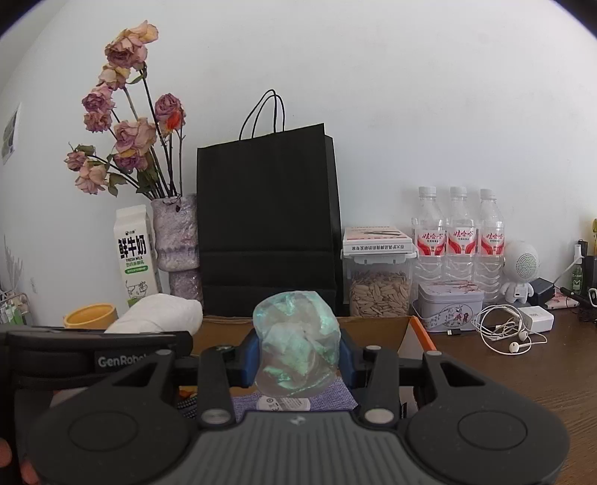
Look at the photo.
whether the box near (373, 328) is farther from the viewer than the spot near (450, 302)

Nope

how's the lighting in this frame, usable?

Yes, it's lit by soft, fairly even light, and most objects are easy to make out.

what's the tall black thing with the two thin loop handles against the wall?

a black paper shopping bag

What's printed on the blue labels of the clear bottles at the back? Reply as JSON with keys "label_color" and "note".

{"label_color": "red and white", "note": "the bottle labels aren't blue; they're red and white with Chinese characters"}

